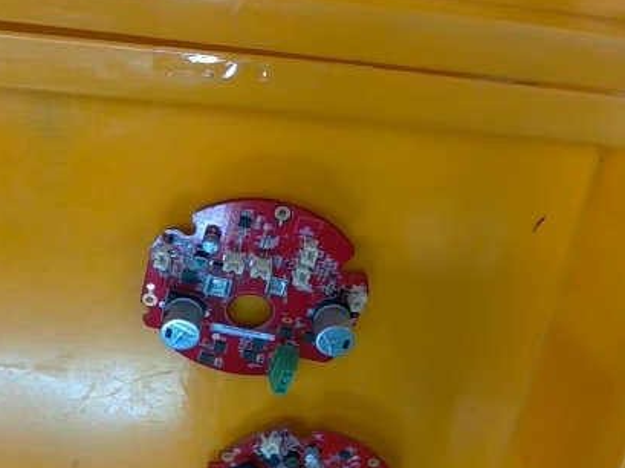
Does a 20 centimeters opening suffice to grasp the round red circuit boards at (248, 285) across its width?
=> Yes
